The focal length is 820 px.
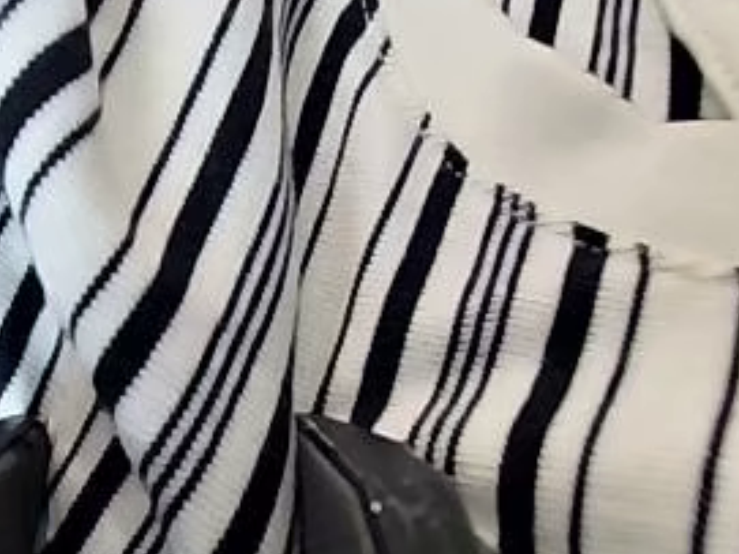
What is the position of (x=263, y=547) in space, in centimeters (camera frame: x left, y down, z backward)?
(1.1, 2.9, -8.7)

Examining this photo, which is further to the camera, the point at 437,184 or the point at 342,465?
the point at 437,184

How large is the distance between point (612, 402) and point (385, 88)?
0.051 m

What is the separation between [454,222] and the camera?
11.1 cm

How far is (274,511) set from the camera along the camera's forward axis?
0.088m

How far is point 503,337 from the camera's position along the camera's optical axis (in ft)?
0.343

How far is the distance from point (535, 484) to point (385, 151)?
0.047m

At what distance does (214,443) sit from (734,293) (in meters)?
0.062

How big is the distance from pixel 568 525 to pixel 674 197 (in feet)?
0.143

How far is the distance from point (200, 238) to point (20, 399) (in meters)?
0.028

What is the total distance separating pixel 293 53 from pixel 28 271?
50 millimetres

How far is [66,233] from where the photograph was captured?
8.8 centimetres

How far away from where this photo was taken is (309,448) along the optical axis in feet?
0.274

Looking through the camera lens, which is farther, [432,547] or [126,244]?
[126,244]

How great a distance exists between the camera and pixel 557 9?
0.130 metres

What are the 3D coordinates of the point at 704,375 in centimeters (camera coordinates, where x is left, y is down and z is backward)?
(-3.6, 1.1, -10.0)

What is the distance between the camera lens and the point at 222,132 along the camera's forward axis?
0.100m

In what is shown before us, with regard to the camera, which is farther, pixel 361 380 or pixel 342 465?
pixel 361 380

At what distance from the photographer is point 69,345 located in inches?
3.44

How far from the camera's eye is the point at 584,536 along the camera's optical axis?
9.3 cm

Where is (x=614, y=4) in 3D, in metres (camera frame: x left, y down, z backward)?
(-0.033, -0.037, -0.134)
